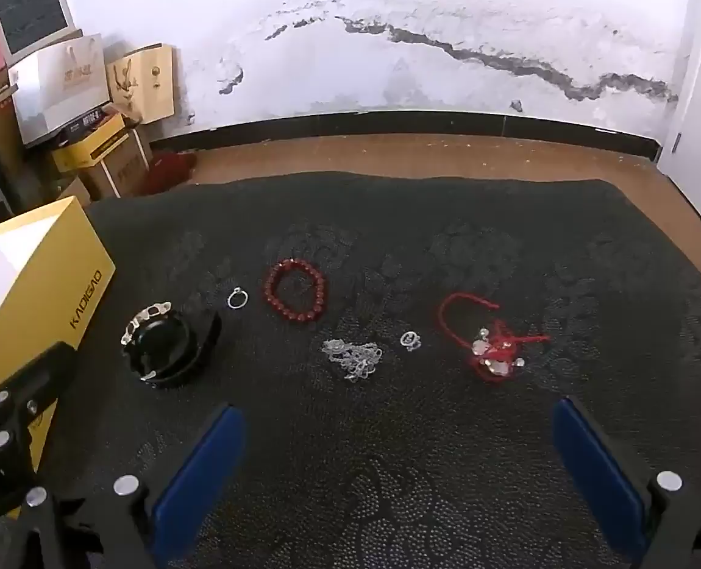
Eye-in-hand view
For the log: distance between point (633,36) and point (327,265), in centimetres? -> 166.6cm
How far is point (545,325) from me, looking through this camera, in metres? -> 0.266m
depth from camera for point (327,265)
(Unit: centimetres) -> 34.0cm
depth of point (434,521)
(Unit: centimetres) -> 18.3cm
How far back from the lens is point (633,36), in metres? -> 0.947m
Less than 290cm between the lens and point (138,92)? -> yes
